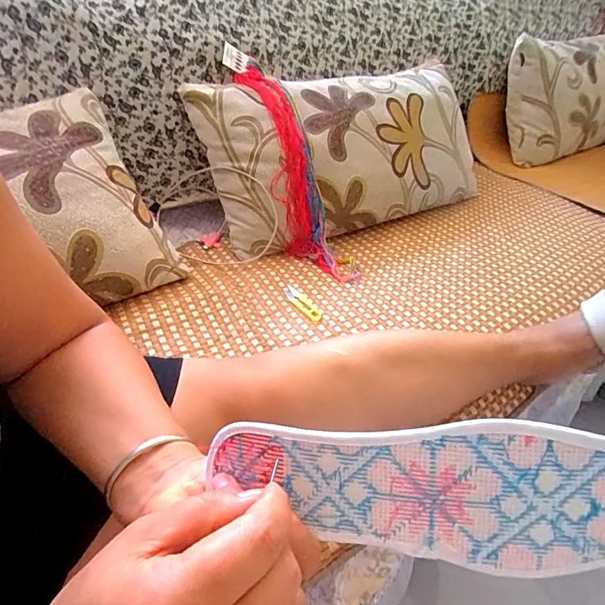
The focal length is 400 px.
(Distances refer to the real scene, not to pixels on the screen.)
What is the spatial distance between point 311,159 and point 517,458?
646 mm

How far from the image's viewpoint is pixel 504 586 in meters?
0.97

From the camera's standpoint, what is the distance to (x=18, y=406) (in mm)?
333

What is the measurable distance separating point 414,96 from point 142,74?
562mm

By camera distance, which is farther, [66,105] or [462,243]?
[462,243]

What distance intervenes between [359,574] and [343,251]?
0.52m

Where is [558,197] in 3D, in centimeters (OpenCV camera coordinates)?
(65.9, -27.1, 102.2)

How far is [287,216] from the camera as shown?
2.376 feet

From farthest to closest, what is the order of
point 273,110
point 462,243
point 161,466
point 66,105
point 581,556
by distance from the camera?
point 462,243 > point 273,110 > point 66,105 > point 161,466 > point 581,556

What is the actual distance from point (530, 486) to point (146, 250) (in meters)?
0.58

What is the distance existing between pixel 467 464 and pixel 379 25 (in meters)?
1.12

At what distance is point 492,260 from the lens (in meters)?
0.77

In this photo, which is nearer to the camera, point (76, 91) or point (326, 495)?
point (326, 495)

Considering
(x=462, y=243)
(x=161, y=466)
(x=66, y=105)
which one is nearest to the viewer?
(x=161, y=466)

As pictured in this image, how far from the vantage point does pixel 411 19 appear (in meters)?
1.04

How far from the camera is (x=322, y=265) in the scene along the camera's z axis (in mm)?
726

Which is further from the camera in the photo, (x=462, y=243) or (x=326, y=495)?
(x=462, y=243)

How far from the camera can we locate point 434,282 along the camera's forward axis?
0.71 metres

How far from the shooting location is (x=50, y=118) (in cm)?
60.4

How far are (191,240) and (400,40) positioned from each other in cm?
76.8

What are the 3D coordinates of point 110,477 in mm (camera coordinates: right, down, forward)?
(-132, 121, 273)

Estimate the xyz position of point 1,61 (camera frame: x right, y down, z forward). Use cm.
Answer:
(-47.3, -37.9, 62.3)

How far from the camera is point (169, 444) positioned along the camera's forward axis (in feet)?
0.93
